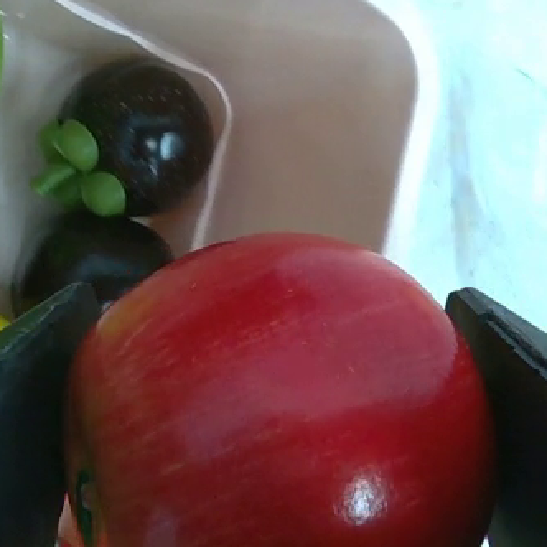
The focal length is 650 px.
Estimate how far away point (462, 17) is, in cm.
44.8
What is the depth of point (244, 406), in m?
0.09
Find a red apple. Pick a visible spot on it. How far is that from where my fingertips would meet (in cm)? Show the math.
Where the fingertips would meet: pixel (274, 304), depth ≈ 14.9 cm
Red apple: pixel (279, 442), depth ≈ 8.7 cm
Ahead = object depth - fingertip depth = 8.7 - 14.9 = -6.2 cm
Right of the fingertips ≈ 0.0 cm
Down from the fingertips ≈ 1.1 cm
Total distance = sqrt(ahead^2 + right^2 + down^2) = sqrt((-6.2)^2 + 0.0^2 + 1.1^2) = 6.3 cm
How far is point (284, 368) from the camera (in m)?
0.09
